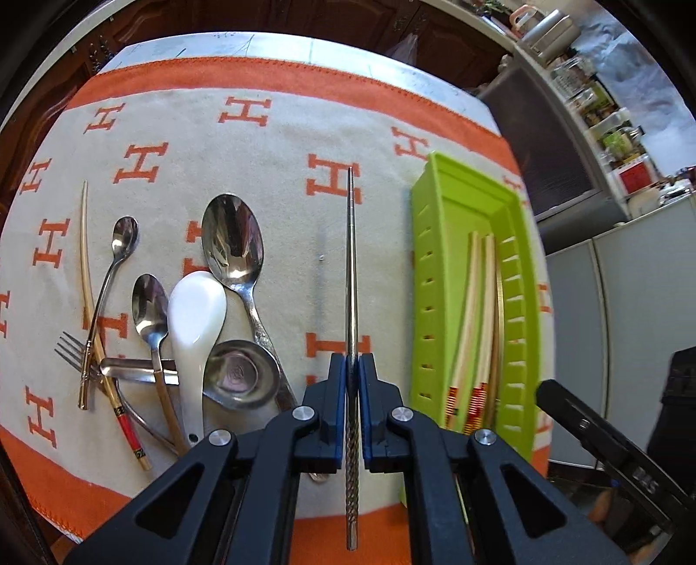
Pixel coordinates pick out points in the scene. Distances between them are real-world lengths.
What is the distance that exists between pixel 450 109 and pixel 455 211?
0.200 meters

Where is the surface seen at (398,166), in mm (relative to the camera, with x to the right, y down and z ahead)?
(50, -125, 235)

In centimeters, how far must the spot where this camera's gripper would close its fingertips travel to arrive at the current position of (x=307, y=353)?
5.1

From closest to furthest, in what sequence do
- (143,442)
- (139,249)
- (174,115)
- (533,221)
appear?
1. (143,442)
2. (139,249)
3. (174,115)
4. (533,221)

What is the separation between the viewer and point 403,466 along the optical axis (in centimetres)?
6.2

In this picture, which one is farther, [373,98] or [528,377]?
[373,98]

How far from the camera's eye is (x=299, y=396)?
0.545 ft

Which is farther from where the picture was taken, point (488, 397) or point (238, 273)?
point (488, 397)

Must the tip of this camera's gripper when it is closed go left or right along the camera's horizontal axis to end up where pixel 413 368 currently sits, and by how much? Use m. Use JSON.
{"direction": "right", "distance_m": 0.049}

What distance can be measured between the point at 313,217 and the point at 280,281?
0.057m

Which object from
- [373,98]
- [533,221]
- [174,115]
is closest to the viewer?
[174,115]

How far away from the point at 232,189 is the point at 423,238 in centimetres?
15.2

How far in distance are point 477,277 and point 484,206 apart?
8.4 centimetres

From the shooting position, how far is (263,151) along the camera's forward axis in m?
0.195

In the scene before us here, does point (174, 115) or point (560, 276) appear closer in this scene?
point (174, 115)

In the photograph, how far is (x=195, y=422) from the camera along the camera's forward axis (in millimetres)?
134

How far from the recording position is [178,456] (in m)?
0.126

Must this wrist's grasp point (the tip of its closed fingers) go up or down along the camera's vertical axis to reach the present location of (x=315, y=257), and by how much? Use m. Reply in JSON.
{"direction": "up", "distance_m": 0.062}

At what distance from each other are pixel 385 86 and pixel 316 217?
0.232 m

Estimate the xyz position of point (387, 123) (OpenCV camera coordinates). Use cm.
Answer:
(4.5, -18.8, 24.7)

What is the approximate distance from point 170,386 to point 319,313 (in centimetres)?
11.3

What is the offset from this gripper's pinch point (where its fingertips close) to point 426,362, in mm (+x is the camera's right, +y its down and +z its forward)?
(54, 11, 41)

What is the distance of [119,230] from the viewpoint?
14.0cm

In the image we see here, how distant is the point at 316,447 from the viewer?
65 mm

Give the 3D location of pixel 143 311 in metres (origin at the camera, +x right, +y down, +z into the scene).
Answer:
(-0.131, 0.011, 0.137)

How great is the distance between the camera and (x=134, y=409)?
0.415ft

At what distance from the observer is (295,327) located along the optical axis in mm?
175
